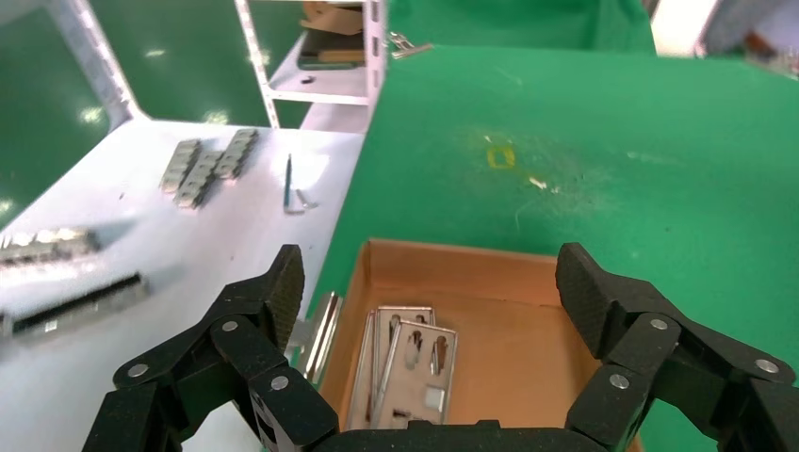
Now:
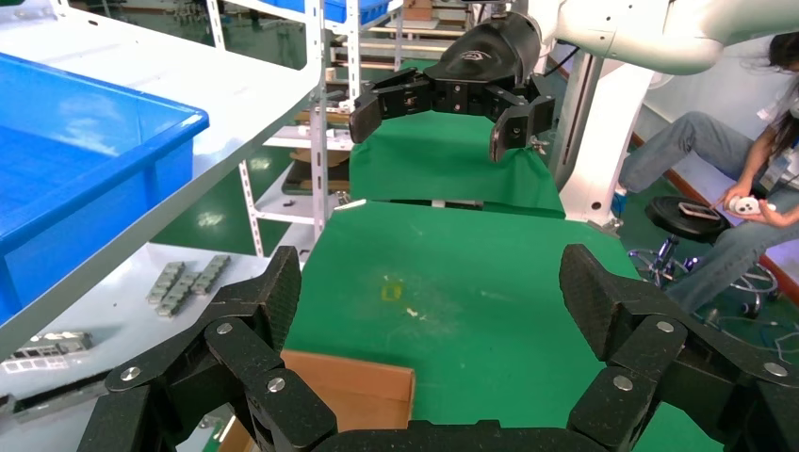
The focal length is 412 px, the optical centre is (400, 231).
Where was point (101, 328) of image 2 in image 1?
[108, 225]
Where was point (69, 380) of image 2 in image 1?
[79, 293]
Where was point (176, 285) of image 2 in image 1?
[195, 169]
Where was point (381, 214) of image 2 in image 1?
[457, 60]
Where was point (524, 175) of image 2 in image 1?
[612, 15]
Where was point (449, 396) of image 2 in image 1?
hidden
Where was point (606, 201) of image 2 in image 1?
hidden
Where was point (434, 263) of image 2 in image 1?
[550, 117]
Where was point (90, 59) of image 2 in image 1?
out of view
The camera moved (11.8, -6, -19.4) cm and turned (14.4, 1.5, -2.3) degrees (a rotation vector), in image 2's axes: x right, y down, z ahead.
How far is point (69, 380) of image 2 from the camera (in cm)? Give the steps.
Match in image 1: (79, 293)
Lens distortion: small
Without the rotation = (79, 293) rotated by (-14.4, -1.5, 2.3) degrees = (33, 393)
Parallax in x = 33 - 69 = -36 px
Pixels from centre = 33 - 400 = -367 px
Depth = (focal length * move right - pixels from centre * move ahead) / parallax = (412 * 11.8 - (-367) * (-19.4)) / (-36) = (4861.6 - 7119.8) / (-36) = -2258.2 / (-36) = 62.7 cm
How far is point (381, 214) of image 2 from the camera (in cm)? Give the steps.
Match in image 1: (457, 60)
Lens distortion: small
Without the rotation = (457, 60) rotated by (-14.4, -1.5, 2.3) degrees = (447, 174)
Parallax in x = 447 - 381 = 66 px
Pixels from centre = 447 - 400 = 47 px
Depth = (focal length * move right - pixels from centre * move ahead) / parallax = (412 * 11.8 - 47 * (-19.4)) / 66 = (4861.6 - (-911.8)) / 66 = 5773.4 / 66 = 87.5 cm
